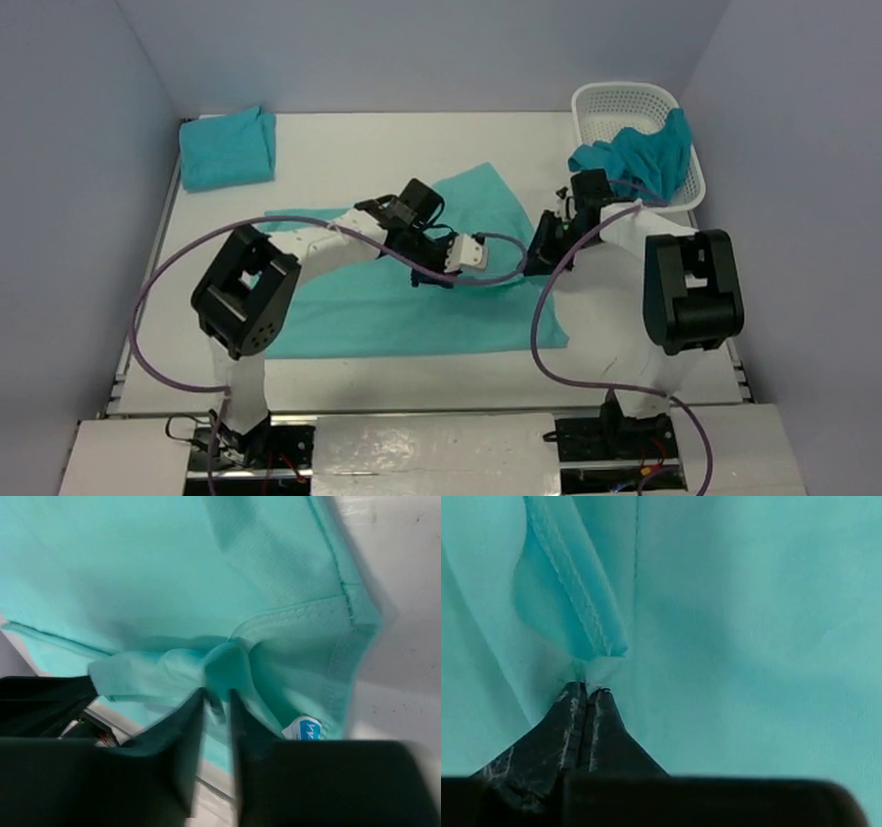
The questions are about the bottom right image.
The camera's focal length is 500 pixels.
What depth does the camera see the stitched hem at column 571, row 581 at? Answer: The range from the camera to the stitched hem at column 571, row 581 is 173 millimetres.
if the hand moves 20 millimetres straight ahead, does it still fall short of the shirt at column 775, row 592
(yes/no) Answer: Yes.
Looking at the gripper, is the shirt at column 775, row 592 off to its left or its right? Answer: Horizontally, the shirt at column 775, row 592 is offset from the gripper to the right.
